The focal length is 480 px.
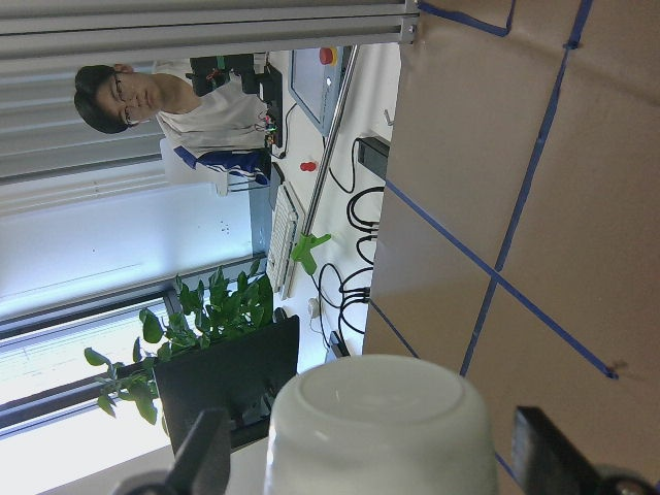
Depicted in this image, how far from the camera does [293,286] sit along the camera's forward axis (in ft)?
4.807

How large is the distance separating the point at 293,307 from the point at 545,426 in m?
1.402

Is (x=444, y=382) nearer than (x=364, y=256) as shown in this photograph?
Yes

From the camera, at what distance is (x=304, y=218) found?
1244mm

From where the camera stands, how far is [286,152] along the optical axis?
4.112ft

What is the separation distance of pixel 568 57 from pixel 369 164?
1.485ft

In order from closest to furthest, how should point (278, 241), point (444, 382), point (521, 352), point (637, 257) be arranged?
point (444, 382) < point (637, 257) < point (521, 352) < point (278, 241)

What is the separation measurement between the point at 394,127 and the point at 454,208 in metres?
0.151

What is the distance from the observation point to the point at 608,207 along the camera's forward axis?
0.410m

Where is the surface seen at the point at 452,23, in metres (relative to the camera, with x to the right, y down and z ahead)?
(0.130, -0.244, 0.520)

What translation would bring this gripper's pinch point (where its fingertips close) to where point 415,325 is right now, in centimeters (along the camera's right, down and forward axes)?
(11.7, 6.3, 58.3)

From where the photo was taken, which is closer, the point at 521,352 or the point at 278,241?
the point at 521,352

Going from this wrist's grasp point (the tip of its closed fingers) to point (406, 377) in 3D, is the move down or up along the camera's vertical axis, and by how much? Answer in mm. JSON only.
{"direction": "up", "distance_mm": 20}

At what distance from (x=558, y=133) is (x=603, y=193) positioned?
6.8cm

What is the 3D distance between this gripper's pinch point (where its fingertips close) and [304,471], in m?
0.044

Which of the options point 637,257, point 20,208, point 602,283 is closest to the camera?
point 637,257

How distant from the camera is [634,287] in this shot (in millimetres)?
405

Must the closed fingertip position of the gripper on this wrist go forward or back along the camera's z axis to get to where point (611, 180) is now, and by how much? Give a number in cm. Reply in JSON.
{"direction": "forward", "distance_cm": 24.2}

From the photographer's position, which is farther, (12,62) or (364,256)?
(364,256)

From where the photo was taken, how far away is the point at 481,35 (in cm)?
48.8

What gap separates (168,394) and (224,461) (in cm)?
92.8

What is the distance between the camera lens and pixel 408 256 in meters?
0.711

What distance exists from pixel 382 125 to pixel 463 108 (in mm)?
298

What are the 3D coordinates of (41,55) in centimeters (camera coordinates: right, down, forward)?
(-25.0, -16.6, 41.0)

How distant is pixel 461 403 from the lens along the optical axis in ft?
0.415

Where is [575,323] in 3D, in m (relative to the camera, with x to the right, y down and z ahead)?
(0.238, 0.074, 0.469)

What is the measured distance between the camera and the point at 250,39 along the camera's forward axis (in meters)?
0.478
